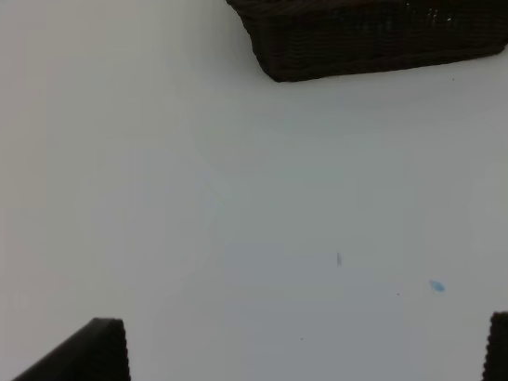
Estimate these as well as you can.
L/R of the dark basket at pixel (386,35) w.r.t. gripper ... right
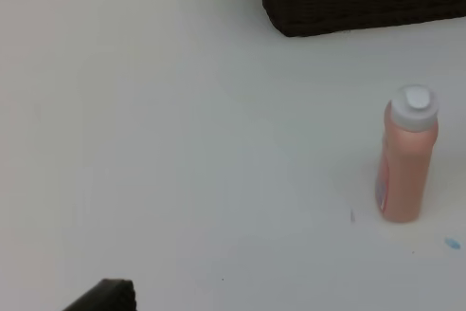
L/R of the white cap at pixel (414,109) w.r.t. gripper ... right
